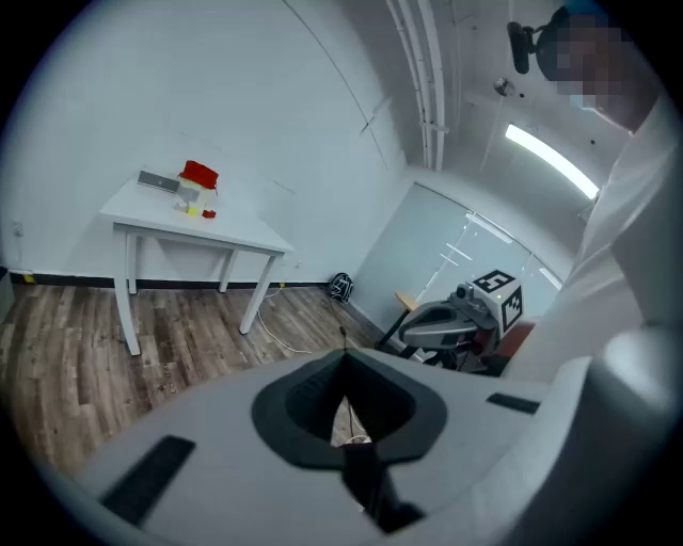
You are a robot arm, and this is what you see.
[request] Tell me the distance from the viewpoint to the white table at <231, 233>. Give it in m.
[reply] 0.60 m
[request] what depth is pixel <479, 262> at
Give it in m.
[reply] 1.83 m
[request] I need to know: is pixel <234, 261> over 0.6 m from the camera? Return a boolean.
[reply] true
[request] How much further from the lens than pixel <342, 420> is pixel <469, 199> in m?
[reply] 1.03 m
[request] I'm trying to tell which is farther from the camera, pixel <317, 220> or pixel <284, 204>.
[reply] pixel <317, 220>
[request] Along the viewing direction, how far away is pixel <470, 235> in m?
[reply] 1.90 m
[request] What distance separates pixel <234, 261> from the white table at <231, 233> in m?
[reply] 0.70 m
